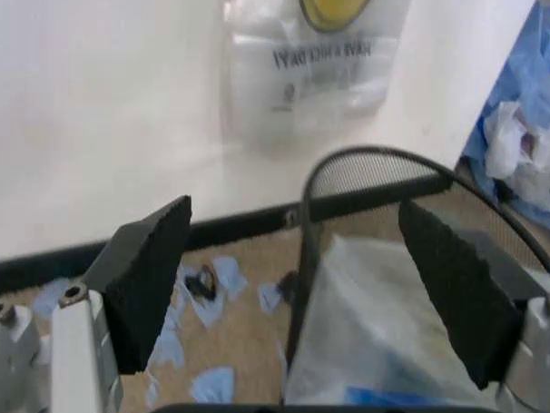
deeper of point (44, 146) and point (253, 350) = Point (253, 350)
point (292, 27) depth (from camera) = 38.6 cm
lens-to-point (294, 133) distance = 46.7 cm
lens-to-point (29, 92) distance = 34.3 cm
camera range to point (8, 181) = 38.6 cm
